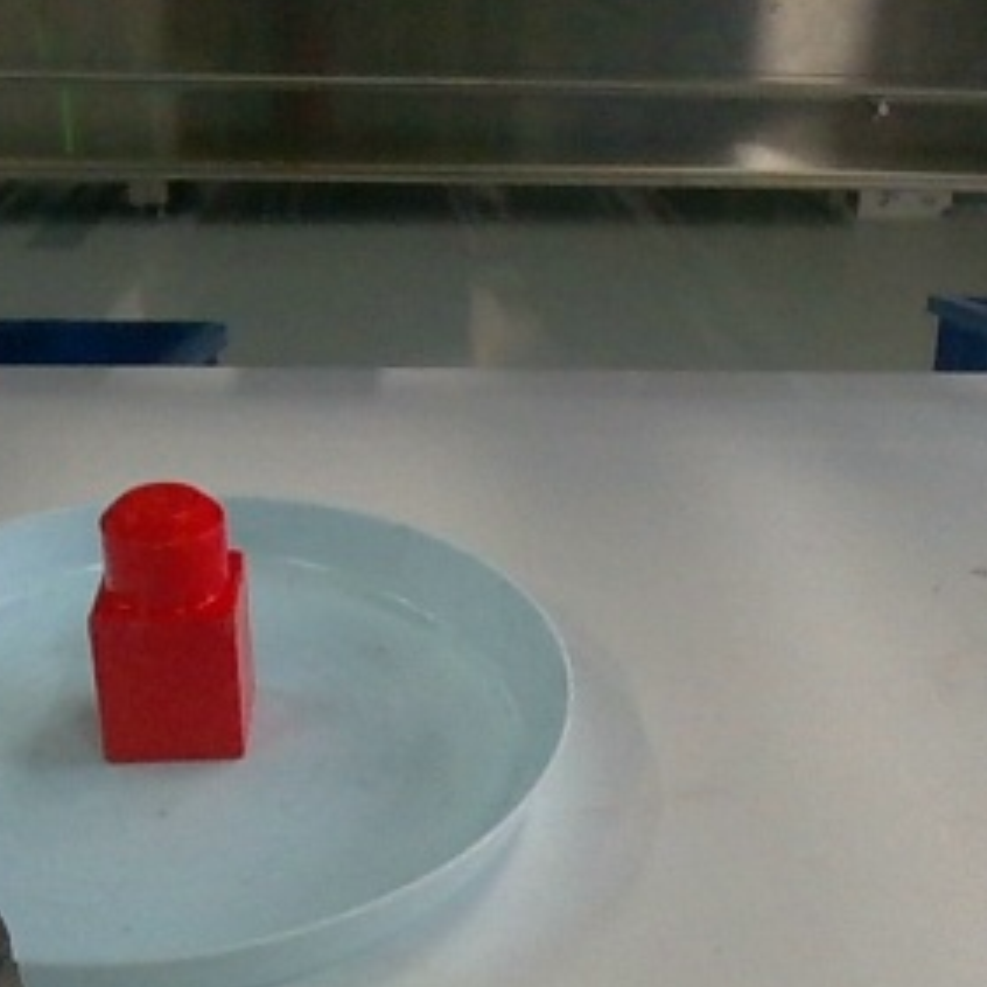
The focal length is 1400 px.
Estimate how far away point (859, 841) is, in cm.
30.9
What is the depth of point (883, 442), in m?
0.504
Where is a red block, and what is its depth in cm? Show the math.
Pixel: (176, 684)
Edges: (159, 483), (180, 759)
Size in the image = √((180 − 159)² + (759 − 483)²) = 277 px
Actual size ≈ 6.2 cm
Depth = focal length × actual size ÷ size in the image = 1400 × 6.2 ÷ 277 = 31.3 cm
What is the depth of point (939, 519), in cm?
45.1
